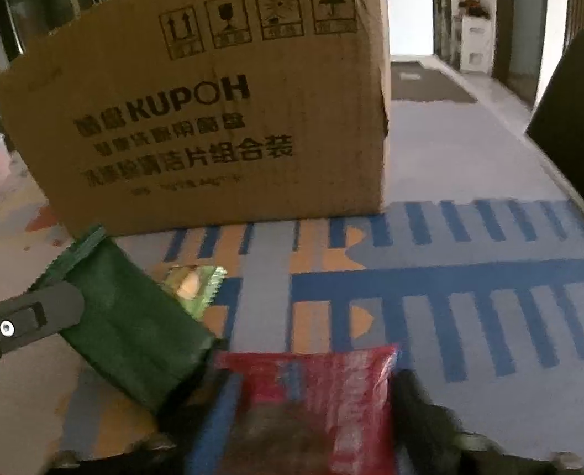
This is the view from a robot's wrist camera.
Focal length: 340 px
The small yellow-green packet at [194, 284] is farther from the camera than the green packet at [133, 323] by 32 millimetres.
The big cardboard box at [221, 113] has a depth from the camera of 155 millimetres.
Seen from the camera, the table at [503, 302] lies at a depth of 138 millimetres.
The distance from the camera to the red packet at [332, 411] is 95 millimetres.
Of the point at [364, 192] and the point at [317, 8], the more remote from the camera is the point at [364, 192].
